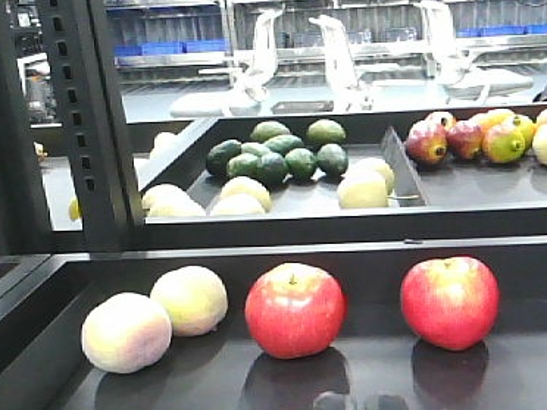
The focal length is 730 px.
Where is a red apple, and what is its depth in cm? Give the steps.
Position in the image: (447, 293)
Endpoints: (401, 309), (498, 299)
Size in the image = √((498 - 401)² + (309 - 299)²) = 98 px
Actual size ≈ 9.5 cm
Distance = focal length × actual size / size in the image = 730 × 9.5 / 98 = 70.8 cm
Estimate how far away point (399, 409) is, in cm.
10.8
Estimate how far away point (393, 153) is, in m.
1.387
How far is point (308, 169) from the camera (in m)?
1.302
